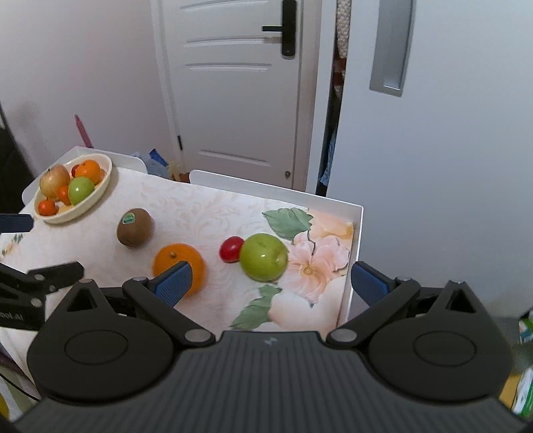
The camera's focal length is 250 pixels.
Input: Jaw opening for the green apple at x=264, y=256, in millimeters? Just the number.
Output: 54
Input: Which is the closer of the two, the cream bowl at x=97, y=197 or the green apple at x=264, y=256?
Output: green apple
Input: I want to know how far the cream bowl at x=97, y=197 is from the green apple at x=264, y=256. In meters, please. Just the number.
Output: 0.323
